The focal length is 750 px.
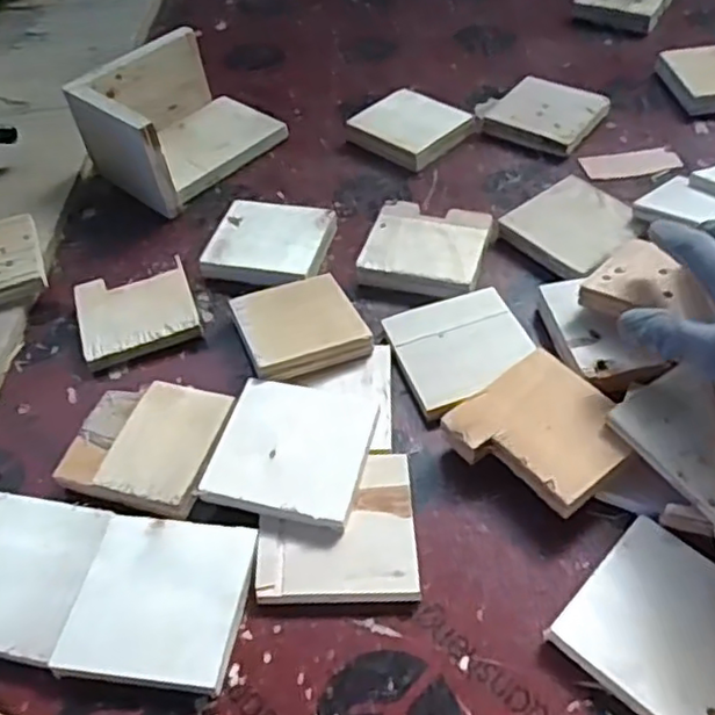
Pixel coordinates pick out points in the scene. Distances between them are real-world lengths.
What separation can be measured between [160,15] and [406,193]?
496mm

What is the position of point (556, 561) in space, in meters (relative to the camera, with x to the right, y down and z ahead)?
(0.113, 0.115, 0.428)

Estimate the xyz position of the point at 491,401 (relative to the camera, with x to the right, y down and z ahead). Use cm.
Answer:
(8.4, 2.7, 46.8)

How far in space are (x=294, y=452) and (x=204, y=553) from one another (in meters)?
0.08

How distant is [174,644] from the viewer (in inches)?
15.61

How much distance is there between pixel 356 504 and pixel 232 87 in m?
0.54

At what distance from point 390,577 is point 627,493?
146 mm

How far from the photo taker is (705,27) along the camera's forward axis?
80.9 centimetres

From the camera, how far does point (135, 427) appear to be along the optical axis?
486mm

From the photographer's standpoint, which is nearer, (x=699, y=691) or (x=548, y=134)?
(x=699, y=691)

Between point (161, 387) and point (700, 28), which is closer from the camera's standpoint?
point (161, 387)

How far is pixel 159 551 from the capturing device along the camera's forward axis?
0.43m

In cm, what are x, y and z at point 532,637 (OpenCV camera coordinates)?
(9.2, 14.7, 39.7)

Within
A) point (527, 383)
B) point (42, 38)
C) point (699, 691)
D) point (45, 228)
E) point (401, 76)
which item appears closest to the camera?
point (699, 691)

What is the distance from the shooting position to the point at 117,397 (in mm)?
504

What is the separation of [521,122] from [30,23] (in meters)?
0.65

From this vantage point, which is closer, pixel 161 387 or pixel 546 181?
pixel 161 387

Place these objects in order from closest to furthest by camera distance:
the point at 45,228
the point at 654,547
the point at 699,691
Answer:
the point at 699,691 → the point at 654,547 → the point at 45,228

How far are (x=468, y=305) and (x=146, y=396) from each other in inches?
9.29

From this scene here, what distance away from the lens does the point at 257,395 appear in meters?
0.49

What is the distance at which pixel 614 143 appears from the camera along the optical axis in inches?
27.06

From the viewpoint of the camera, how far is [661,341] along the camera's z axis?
428mm

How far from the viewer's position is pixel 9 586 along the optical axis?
42.1 centimetres
